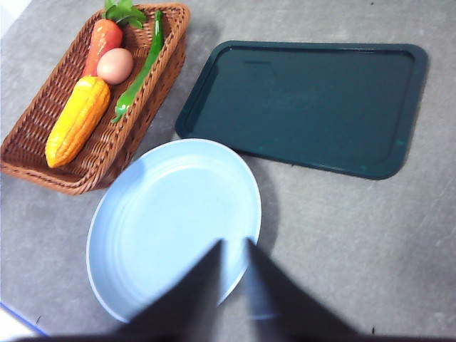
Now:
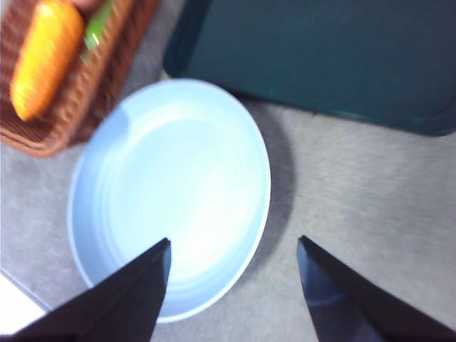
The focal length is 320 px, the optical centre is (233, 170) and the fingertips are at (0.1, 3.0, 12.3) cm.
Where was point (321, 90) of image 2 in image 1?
[297, 147]
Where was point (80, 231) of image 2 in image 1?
[95, 260]
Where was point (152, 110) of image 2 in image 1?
[165, 161]
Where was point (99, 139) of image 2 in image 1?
[118, 184]
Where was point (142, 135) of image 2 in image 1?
[154, 182]
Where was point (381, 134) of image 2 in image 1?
[341, 178]
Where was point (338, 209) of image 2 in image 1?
[312, 233]
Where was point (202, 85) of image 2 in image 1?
[209, 142]
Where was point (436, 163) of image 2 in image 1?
[379, 198]
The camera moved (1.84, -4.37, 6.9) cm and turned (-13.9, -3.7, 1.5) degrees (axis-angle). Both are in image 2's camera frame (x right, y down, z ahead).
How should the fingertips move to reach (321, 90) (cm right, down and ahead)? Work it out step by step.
In image 1: (297, 147)
Lens distortion: small
Without the rotation = (297, 147) rotated by (13.9, 3.7, -1.5) degrees = (321, 63)
Parallax in y = 63 - 90 = -27 px
Pixels from centre = 63 - 170 = -107 px
Depth = (focal length × move down - pixels from centre × move ahead) / parallax = (320 × (-4.37) - (-107) × 6.9) / (-27) = (-1398.4 - (-738.3)) / (-27) = -660.1 / (-27) = 24.4 cm
Right of the camera = (x - centre x) × depth / focal length = (321 - 233) × 24.4 / 320 = 6.7 cm
Down from the camera = (y - centre y) × depth / focal length = (90 - 170) × 24.4 / 320 = -6.1 cm
From the fingertips = (right, down, depth) - fingertips = (6.7, -6.1, 24.4) - (0.1, 3.0, 12.3) = (6.6, -9.1, 12.1) cm
Between the fingers? no
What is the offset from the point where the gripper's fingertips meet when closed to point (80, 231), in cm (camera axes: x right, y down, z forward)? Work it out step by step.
In image 1: (95, 260)
Lens distortion: small
Without the rotation = (95, 260) rotated by (13.9, 3.7, -1.5) degrees = (125, 182)
Parallax in y = 182 - 231 = -49 px
Pixels from centre = 182 - 170 = 12 px
Depth = (focal length × move down - pixels from centre × move ahead) / parallax = (320 × (-4.37) - 12 × 6.9) / (-49) = (-1398.4 - 82.8) / (-49) = -1481.2 / (-49) = 30.2 cm
Right of the camera = (x - centre x) × depth / focal length = (80 - 233) × 30.2 / 320 = -14.4 cm
Down from the camera = (y - centre y) × depth / focal length = (231 - 170) × 30.2 / 320 = 5.8 cm
From the fingertips = (right, down, depth) - fingertips = (-14.4, 5.8, 30.2) - (0.1, 3.0, 12.3) = (-14.5, 2.8, 17.9) cm
Between the fingers? no
